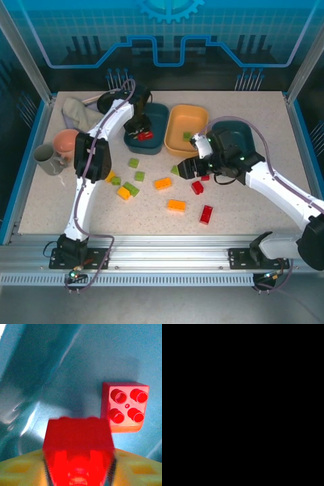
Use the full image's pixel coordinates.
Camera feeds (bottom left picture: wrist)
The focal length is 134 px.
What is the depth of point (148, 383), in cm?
12.0
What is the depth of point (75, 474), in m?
0.08
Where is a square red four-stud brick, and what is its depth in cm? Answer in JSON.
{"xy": [126, 407], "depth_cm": 10.4}
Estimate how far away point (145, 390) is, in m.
0.10
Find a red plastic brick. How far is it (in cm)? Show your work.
Location: (77, 440)
Endpoints: (43, 452), (113, 452)
Span in the image = 113 - 43 = 70 px
Actual span ≈ 3.6 cm
Distance = focal length · actual span / span in the image = 134 · 3.6 / 70 = 6.9 cm
